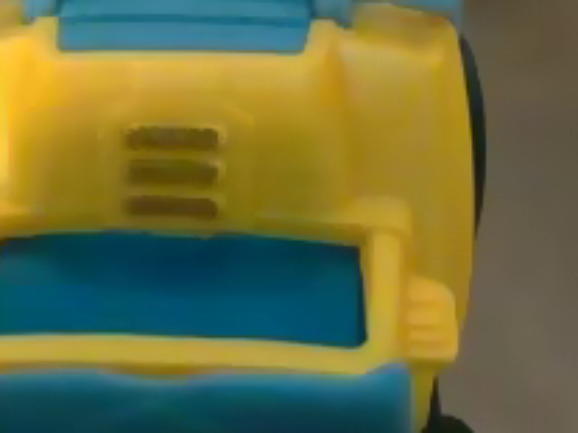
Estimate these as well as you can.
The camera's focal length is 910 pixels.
Between point column 520, row 378 and the yellow-and-blue plastic toy truck @ column 185, row 303, the one that comes first in depth is the yellow-and-blue plastic toy truck @ column 185, row 303.
Of point column 487, row 199 and point column 143, row 115, the camera is closer to point column 143, row 115.
The camera sees point column 90, row 247 at a depth of eight centimetres.
In this image, the depth of point column 403, row 107 is roughly eight centimetres.
In this image, the depth of point column 71, row 202 is roughly eight centimetres.
Measured from the camera, point column 221, row 230 is eight centimetres away.
The Euclidean distance from the yellow-and-blue plastic toy truck @ column 185, row 303 to point column 487, row 199 measures twenty-eight centimetres.
The straight-line distance between point column 520, row 378 and point column 90, row 247 is twenty-nine centimetres.
